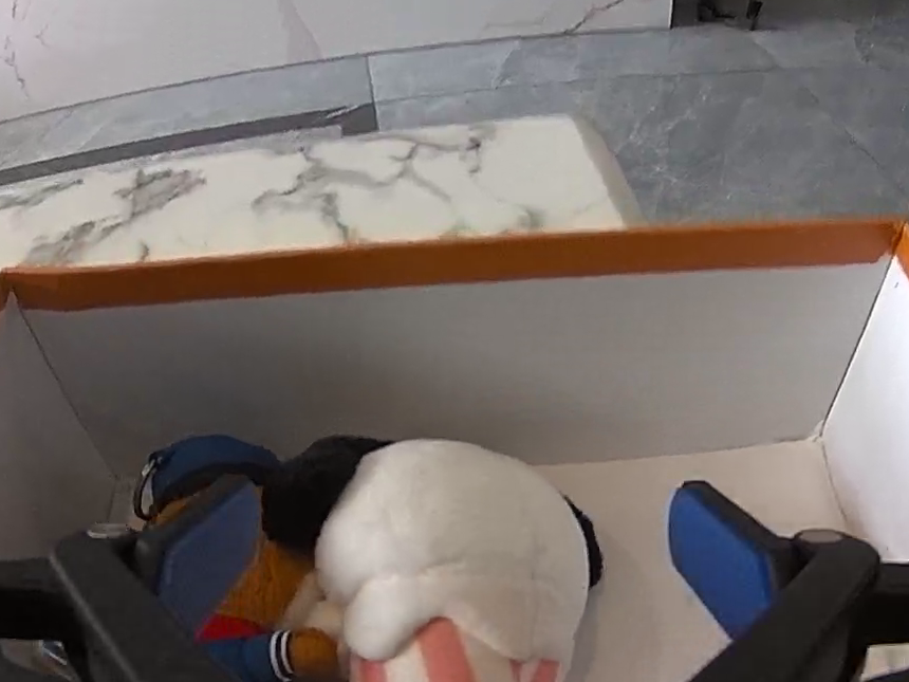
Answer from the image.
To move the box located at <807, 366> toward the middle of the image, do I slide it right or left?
left
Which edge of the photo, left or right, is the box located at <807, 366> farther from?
left
